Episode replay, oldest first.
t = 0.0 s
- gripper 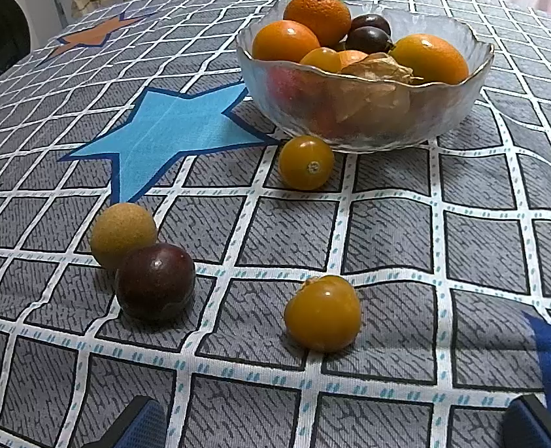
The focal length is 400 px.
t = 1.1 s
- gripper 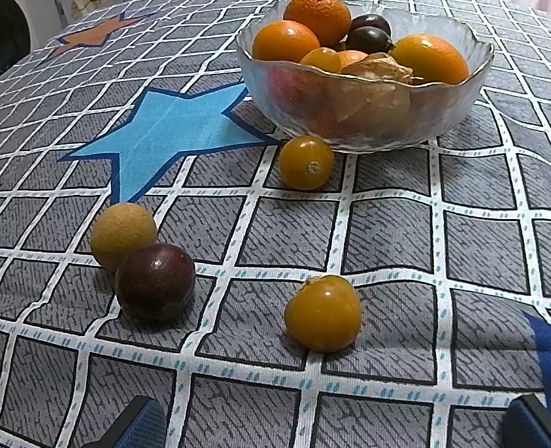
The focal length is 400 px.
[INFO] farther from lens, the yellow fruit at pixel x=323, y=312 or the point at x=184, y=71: point at x=184, y=71
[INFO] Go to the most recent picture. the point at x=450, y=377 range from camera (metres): 0.105
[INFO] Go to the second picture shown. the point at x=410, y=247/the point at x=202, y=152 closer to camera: point at x=410, y=247
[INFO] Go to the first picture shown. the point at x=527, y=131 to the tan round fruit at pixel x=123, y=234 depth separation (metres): 0.054
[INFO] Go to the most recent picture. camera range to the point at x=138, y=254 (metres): 0.132
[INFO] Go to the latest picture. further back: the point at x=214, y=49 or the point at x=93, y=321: point at x=214, y=49
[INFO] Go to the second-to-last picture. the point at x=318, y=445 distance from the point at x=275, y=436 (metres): 0.013
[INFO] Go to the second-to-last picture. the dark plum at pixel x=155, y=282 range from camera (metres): 0.125
